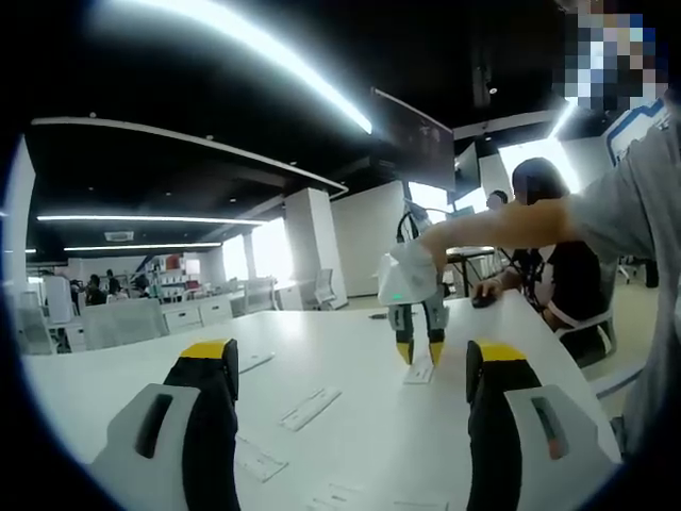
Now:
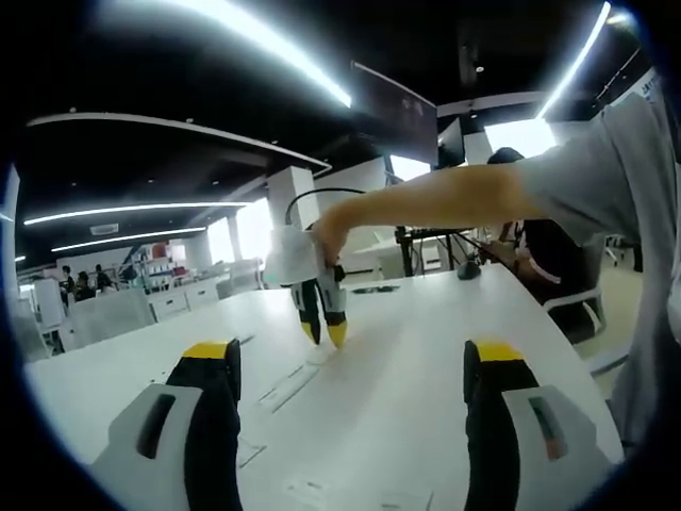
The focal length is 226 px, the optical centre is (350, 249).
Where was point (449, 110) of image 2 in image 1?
[464, 133]
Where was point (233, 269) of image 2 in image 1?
[247, 287]
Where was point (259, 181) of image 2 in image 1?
[276, 201]
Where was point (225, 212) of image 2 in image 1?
[240, 229]
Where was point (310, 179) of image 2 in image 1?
[326, 201]
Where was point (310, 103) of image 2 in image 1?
[327, 125]
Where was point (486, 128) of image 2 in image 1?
[500, 150]
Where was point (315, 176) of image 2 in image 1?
[332, 198]
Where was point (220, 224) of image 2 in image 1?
[236, 241]
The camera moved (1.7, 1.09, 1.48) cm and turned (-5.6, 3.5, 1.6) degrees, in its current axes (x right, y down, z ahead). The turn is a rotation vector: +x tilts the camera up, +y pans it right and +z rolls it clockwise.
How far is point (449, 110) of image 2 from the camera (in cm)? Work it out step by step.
In image 1: (464, 133)
Lens distortion: too large to triangulate
Depth by eye: about 328.4 cm
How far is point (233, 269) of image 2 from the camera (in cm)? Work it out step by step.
In image 1: (247, 287)
Lens distortion: too large to triangulate
Depth by eye: about 244.7 cm
